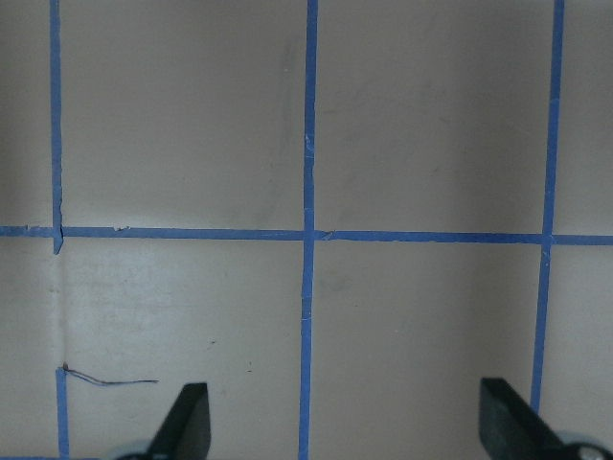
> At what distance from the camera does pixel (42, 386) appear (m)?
Roughly 0.453 m from the viewpoint.
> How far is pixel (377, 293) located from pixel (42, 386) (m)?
Approximately 0.355 m.
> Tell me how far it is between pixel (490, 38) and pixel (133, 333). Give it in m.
0.456 m
